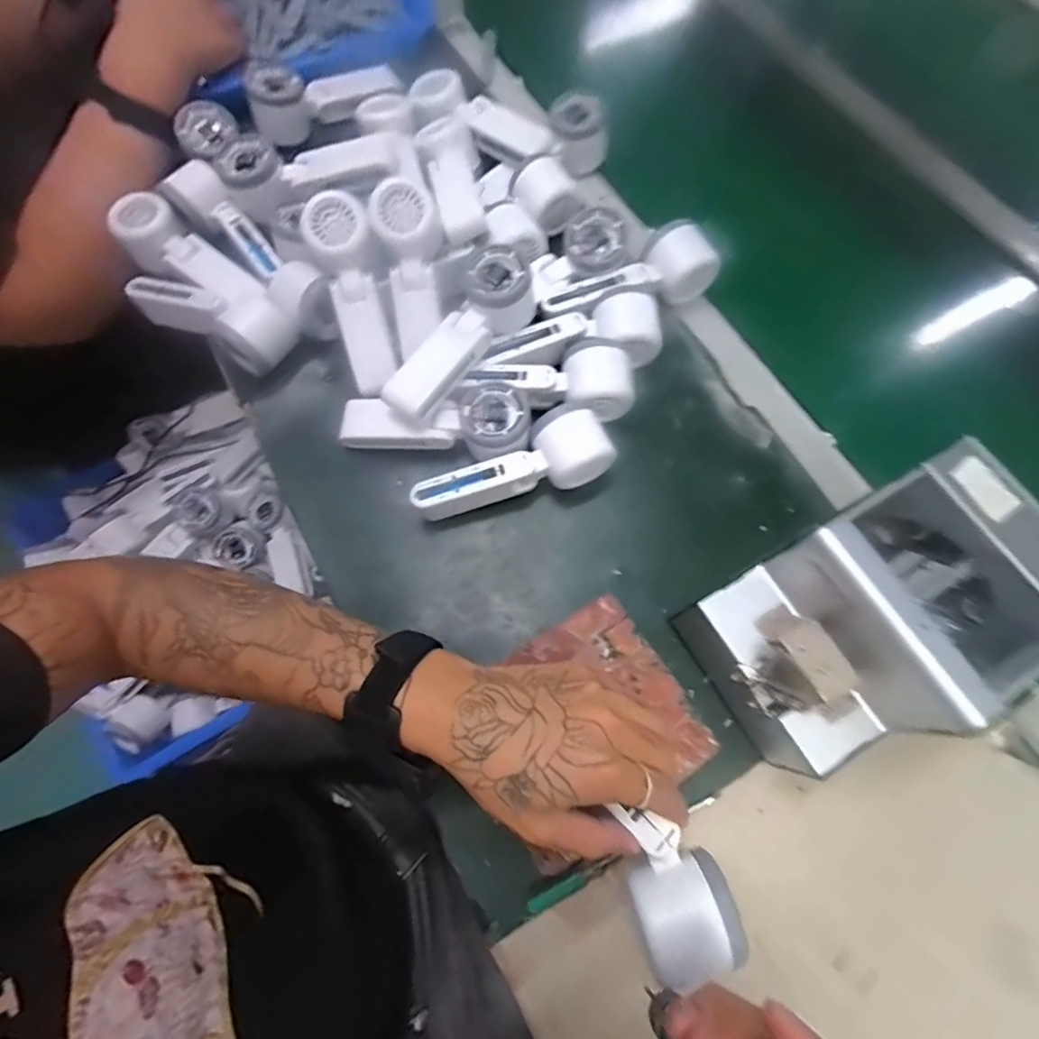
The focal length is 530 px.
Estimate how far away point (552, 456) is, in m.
0.41
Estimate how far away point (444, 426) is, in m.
0.44
